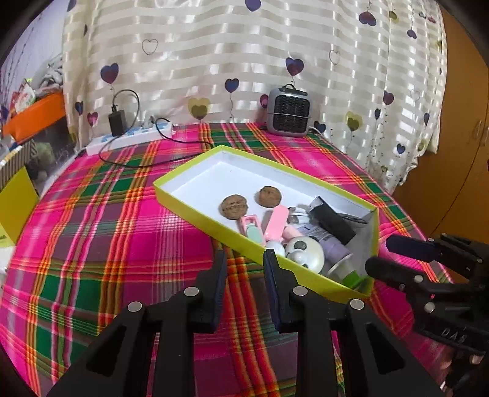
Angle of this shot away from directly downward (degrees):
51
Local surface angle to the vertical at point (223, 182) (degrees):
89
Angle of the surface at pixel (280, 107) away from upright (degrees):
5
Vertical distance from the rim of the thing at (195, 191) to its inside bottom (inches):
1.2
